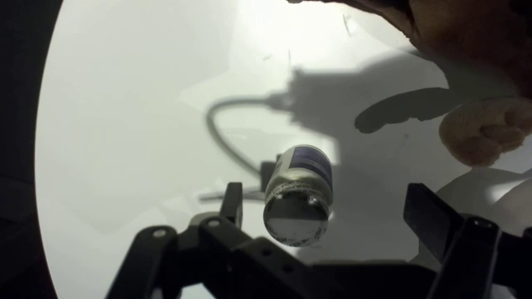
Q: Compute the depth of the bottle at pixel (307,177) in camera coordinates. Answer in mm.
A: around 199 millimeters
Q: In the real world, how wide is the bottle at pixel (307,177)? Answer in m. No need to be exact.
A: around 0.04 meters
